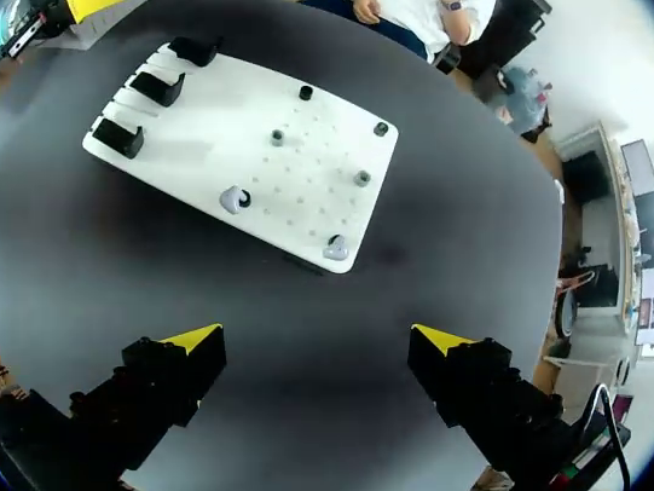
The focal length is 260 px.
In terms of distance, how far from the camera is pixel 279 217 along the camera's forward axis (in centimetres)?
19.6

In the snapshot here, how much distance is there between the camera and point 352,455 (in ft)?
0.618

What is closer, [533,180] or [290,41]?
[290,41]

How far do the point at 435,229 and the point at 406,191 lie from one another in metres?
0.048

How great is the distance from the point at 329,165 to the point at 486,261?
0.680ft

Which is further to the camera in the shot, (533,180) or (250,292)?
(533,180)

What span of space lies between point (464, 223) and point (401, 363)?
6.36 inches

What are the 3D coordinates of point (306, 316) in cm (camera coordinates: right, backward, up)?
(-1.6, -19.7, -5.6)

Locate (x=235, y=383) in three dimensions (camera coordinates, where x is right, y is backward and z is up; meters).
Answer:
(-0.073, -0.175, -0.111)

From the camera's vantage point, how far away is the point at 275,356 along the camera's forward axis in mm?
186

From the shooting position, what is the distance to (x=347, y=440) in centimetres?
19.0

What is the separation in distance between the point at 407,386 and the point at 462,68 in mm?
2173

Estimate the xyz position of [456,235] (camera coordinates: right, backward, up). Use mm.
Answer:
(136, -246, 10)

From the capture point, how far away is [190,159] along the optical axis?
7.20 inches

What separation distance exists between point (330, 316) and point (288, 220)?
0.083 meters

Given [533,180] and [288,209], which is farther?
[533,180]

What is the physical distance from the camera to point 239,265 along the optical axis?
18.9cm

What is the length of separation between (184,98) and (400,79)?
0.824ft

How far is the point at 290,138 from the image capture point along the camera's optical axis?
20.7cm

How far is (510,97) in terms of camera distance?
4.022 feet

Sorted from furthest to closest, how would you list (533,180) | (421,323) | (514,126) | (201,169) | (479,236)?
(514,126) → (533,180) → (479,236) → (421,323) → (201,169)

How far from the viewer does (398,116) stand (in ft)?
0.820

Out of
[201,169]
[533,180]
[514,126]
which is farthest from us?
[514,126]
